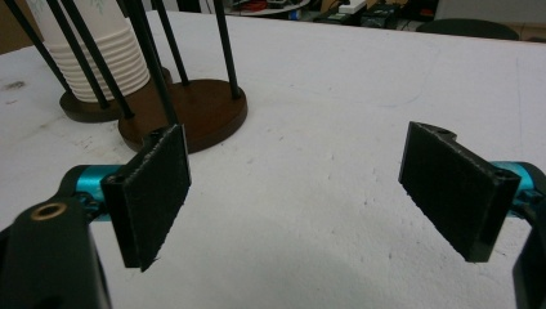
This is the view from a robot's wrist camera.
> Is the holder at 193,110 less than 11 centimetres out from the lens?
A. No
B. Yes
A
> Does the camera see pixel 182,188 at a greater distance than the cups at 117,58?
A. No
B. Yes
A
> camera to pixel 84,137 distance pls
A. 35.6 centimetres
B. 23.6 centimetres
B
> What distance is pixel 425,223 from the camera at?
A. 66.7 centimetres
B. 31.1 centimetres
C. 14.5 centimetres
C
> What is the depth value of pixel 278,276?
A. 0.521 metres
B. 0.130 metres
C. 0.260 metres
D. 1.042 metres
B
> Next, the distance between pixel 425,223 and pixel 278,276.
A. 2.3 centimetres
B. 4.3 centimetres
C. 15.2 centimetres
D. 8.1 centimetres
D
